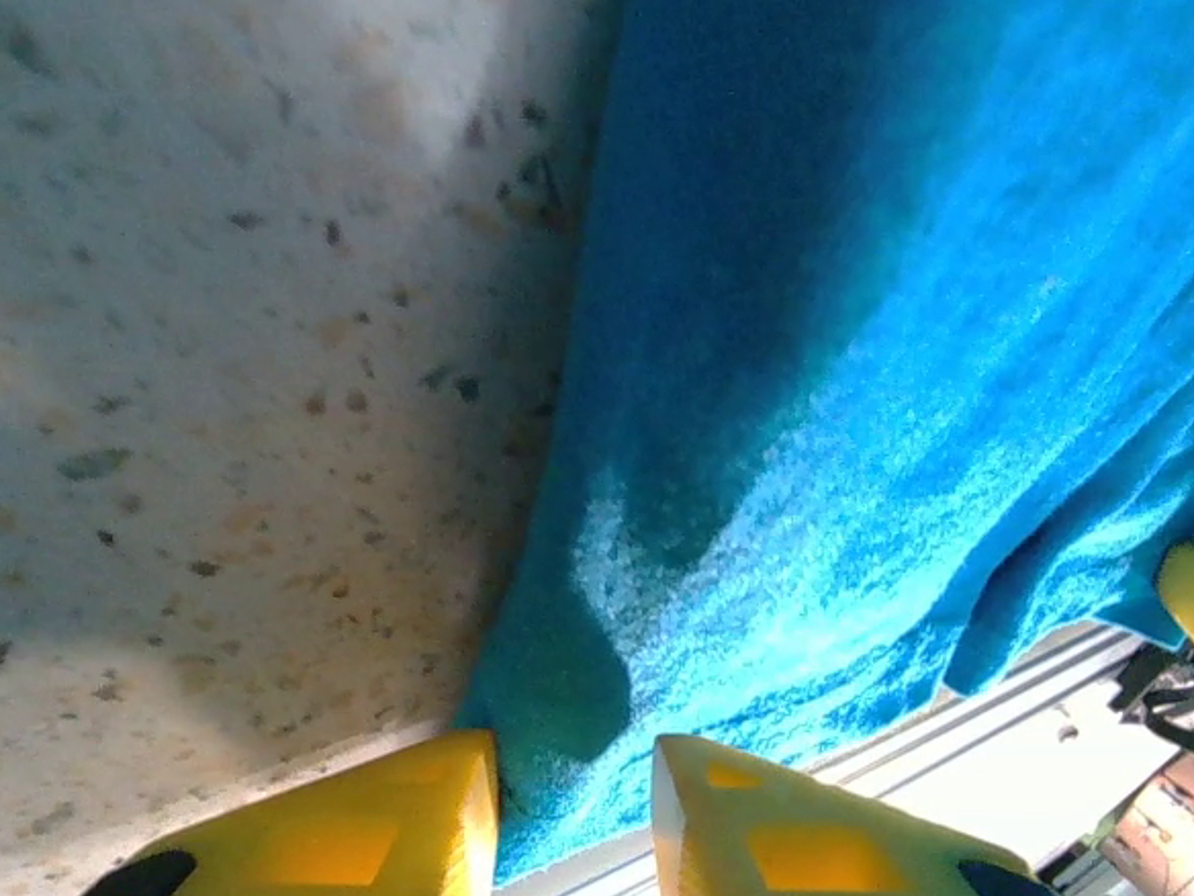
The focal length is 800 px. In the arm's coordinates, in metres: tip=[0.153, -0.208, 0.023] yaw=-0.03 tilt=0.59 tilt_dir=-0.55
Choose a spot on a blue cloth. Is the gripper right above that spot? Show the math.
Blue cloth: pixel (886, 430)
Where the gripper would land: (560, 754)
Gap right in the picture ~ 0.037 m
Gap up in the picture ~ 0.037 m
Picture right, in the arm's axes = (cos(yaw), sin(yaw)) = (cos(-0.03), sin(-0.03)) = (1.000, -0.030)
Picture up, in the arm's axes = (-sin(yaw), cos(yaw)) = (0.030, 1.000)
Move = gap right * picture right + gap up * picture up = 0.037 * (1.000, -0.030) + 0.037 * (0.030, 1.000) = (0.038, 0.036) m
Target = tip + move = (0.153, -0.208) + (0.038, 0.036) = (0.191, -0.172) m
Length of the move = sqrt(0.038**2 + 0.036**2) = 0.052 m
Lined up (within 0.02 m)? 0.052 >= 0.02, so no
